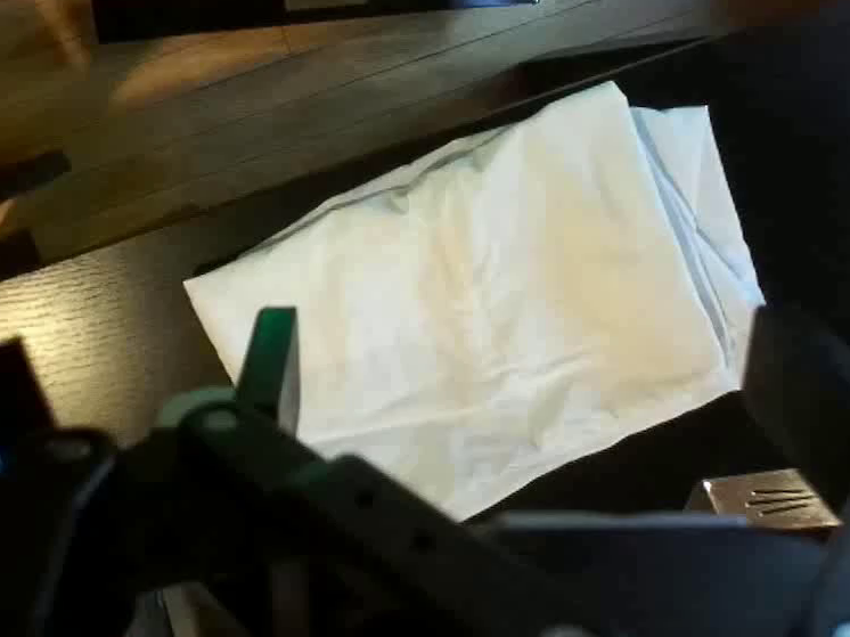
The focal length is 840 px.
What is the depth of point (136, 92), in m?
1.426
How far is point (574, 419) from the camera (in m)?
0.611
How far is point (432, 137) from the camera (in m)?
0.593
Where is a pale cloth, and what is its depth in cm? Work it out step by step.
Location: (517, 285)
Opposite edges: (425, 158), (569, 460)
Apparent span = sqrt((569 - 425)**2 + (460 - 158)**2) = 335 px
Real span ~ 24.7 cm
Distance = focal length * real span / apparent span = 840 * 24.7 / 335 = 61.9 cm
